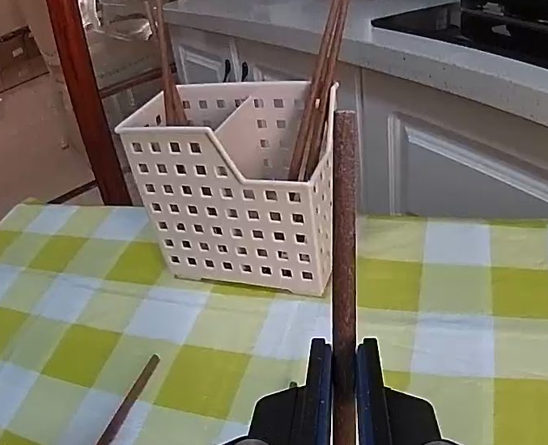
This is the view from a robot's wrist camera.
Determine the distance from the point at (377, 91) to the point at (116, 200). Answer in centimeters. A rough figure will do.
110 cm
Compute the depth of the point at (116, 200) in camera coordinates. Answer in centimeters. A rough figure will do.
157 cm
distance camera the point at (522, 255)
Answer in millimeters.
389 mm
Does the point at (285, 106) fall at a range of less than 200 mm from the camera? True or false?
false
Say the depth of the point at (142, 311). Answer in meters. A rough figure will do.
0.41 m
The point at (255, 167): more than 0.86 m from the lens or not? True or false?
false
